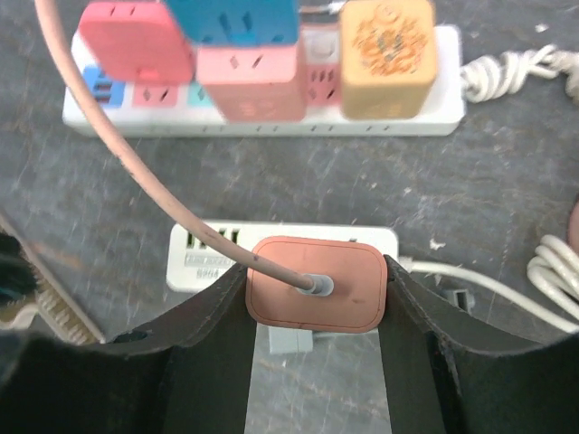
Taking pixel (200, 339) as the reference, pixel (308, 163) is farther away by 23.4 centimetres.
Of pixel (492, 89) and pixel (30, 68), the shallower in depth is pixel (492, 89).
Checking pixel (484, 367) against pixel (494, 151), the farther from the camera turns out to be pixel (494, 151).
The range from the camera to pixel (167, 132) is 31.5 centimetres.
A string stretched from pixel (167, 132) to pixel (30, 68) would measure 14.8 centimetres.
